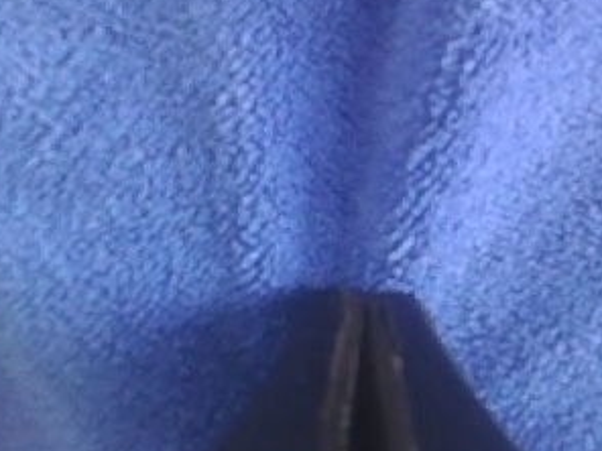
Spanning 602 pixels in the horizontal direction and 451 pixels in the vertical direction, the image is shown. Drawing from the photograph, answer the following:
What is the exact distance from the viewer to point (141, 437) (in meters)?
0.123

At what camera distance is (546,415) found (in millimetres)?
124

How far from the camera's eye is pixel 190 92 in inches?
4.50

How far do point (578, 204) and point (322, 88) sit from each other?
0.034 meters

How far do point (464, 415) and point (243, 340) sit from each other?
3.7 centimetres

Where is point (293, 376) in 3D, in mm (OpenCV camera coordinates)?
(-1, 14, 97)

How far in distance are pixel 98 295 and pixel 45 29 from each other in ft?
0.102

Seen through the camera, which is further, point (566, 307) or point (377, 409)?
point (566, 307)

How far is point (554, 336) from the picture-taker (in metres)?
0.122

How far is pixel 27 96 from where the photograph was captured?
0.372 feet

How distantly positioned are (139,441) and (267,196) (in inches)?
1.29

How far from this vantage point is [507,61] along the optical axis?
0.112 m

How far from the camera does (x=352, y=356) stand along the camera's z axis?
0.101 metres

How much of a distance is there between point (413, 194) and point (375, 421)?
30 mm

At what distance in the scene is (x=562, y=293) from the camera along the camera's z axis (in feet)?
0.399

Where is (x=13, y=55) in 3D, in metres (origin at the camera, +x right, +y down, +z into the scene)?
(-0.032, -0.019, 0.112)

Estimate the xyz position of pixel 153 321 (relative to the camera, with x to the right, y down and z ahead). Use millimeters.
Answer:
(-17, 11, 120)

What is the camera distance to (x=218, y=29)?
0.113 meters

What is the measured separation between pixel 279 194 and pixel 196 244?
1.1cm
